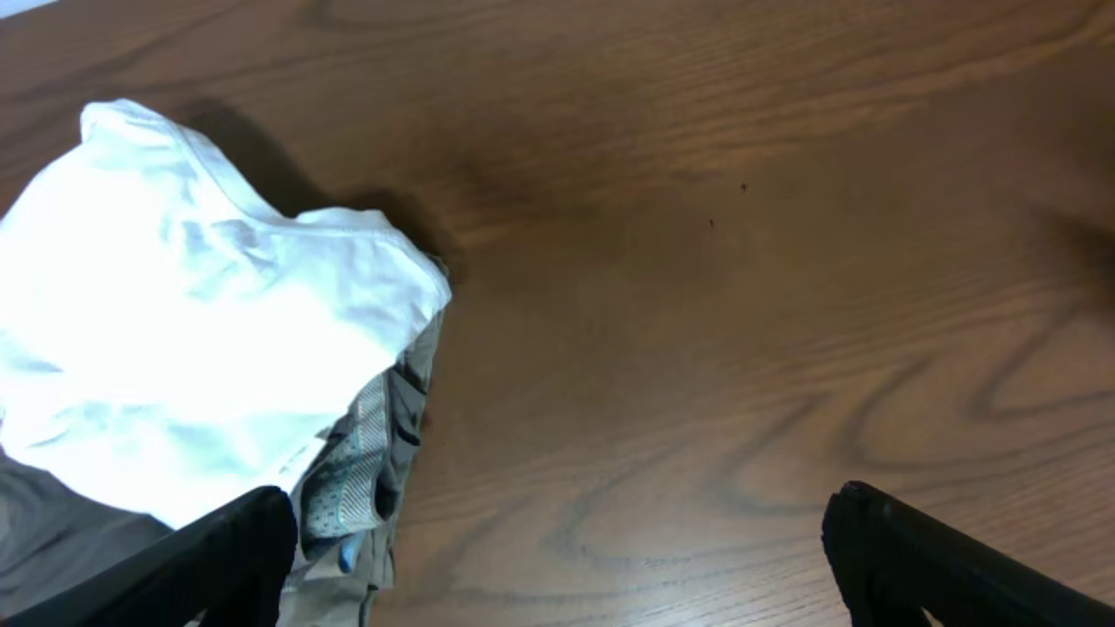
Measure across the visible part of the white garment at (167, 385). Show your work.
True size ≈ 19.1 cm
Opposite edges: (114, 505), (254, 193)
Size in pixels = √((254 − 114)² + (505 − 193)²) = 342 px
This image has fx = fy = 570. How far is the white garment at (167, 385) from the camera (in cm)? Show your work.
Depth = focal length × true size / size in pixels = 570 × 19.1 / 342 = 31.8 cm
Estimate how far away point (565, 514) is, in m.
0.390
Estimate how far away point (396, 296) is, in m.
0.336
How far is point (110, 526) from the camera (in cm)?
33.2
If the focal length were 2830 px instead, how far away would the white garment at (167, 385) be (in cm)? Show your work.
Depth = focal length × true size / size in pixels = 2830 × 19.1 / 342 = 158.0 cm
